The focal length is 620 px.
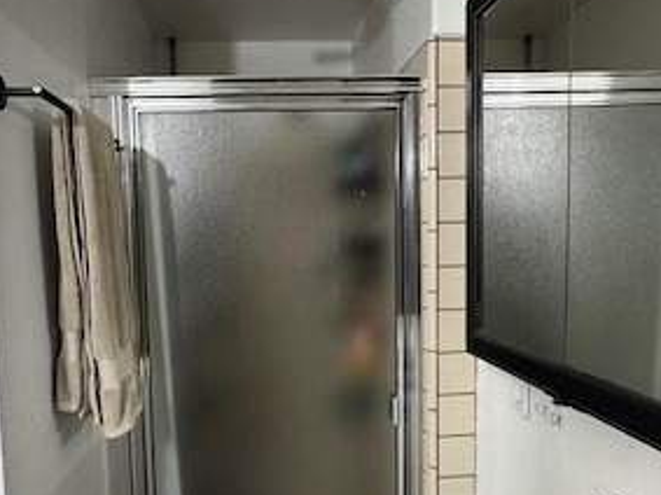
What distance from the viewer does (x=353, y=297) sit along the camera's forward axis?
1.91 m

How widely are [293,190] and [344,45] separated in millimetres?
1614

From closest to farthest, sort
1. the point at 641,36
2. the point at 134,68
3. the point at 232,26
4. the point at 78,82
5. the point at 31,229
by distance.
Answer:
the point at 641,36 → the point at 31,229 → the point at 78,82 → the point at 134,68 → the point at 232,26

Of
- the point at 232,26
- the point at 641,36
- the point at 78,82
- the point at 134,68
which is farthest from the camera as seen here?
the point at 232,26

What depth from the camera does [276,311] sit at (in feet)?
6.15

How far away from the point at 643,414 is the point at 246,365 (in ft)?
4.03

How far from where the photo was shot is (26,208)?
3.95ft

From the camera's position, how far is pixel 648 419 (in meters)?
0.84

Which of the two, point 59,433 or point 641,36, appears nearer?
point 641,36

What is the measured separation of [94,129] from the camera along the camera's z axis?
1403mm

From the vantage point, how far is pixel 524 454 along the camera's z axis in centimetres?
145

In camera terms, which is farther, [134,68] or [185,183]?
[134,68]

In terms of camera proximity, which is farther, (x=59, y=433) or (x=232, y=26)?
(x=232, y=26)

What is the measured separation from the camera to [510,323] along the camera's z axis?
1.33 metres

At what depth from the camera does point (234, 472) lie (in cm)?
186

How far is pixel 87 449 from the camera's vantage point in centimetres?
157

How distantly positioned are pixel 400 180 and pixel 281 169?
0.36 meters

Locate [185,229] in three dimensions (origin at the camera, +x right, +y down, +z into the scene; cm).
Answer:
(-44, -4, 184)

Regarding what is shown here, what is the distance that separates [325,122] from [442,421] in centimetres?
94

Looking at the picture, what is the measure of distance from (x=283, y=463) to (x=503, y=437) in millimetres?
678

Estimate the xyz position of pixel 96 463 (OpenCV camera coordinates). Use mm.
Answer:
(-659, 610, 1663)

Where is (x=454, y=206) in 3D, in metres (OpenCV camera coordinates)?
(0.34, -0.10, 1.78)

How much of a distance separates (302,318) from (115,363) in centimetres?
67
